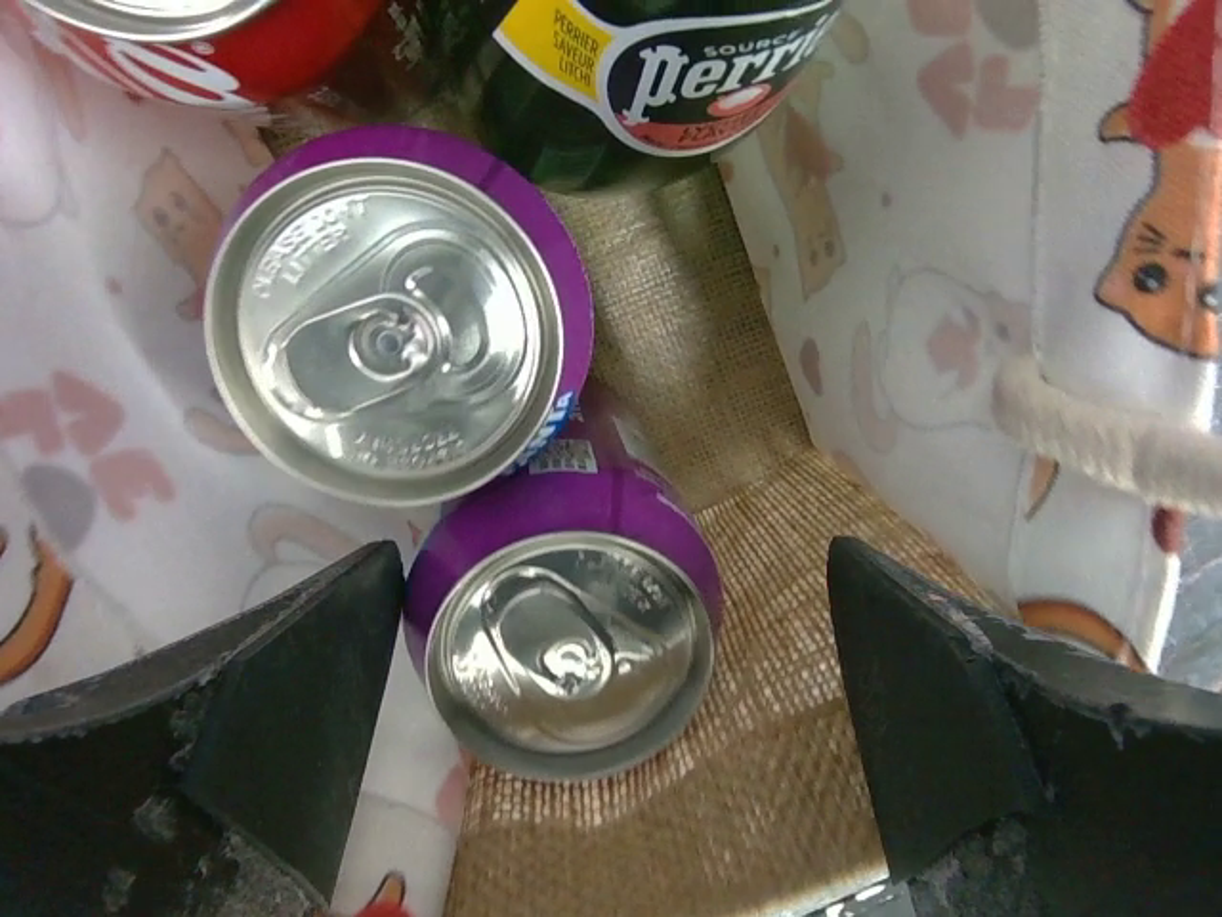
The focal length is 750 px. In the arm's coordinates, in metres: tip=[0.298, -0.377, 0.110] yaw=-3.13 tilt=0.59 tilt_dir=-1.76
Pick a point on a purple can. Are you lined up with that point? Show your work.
Purple can: at (562, 619)
Where the gripper would land: (610, 553)
Offset right in the picture: about -0.011 m
Offset up in the picture: about -0.003 m
Picture right, in the arm's axes = (cos(yaw), sin(yaw)) = (cos(-3.13), sin(-3.13)) = (-1.000, -0.012)
Picture up, in the arm's axes = (-sin(yaw), cos(yaw)) = (0.012, -1.000)
Move = offset right * picture right + offset up * picture up = -0.011 * (-1.000, -0.012) + (-0.003) * (0.012, -1.000) = (0.011, 0.003) m
Goal = tip + move = (0.298, -0.377) + (0.011, 0.003) = (0.309, -0.374) m
Length of the move = sqrt(0.011^2 + 0.003^2) = 0.011 m
Lined up (within 0.02 m)? 0.011 < 0.02, so yes
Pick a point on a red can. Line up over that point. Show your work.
Red can: at (231, 56)
Where the gripper would land: (610, 553)
Offset right in the picture: about -0.053 m
Offset up in the picture: about 0.086 m
Picture right, in the arm's axes = (cos(yaw), sin(yaw)) = (cos(-3.13), sin(-3.13)) = (-1.000, -0.012)
Picture up, in the arm's axes = (-sin(yaw), cos(yaw)) = (0.012, -1.000)
Move = offset right * picture right + offset up * picture up = -0.053 * (-1.000, -0.012) + 0.086 * (0.012, -1.000) = (0.054, -0.085) m
Goal = tip + move = (0.298, -0.377) + (0.054, -0.085) = (0.352, -0.462) m
Length of the move = sqrt(0.054^2 + (-0.085)^2) = 0.101 m
Lined up already (within 0.02 m)? 0.101 >= 0.02, so no
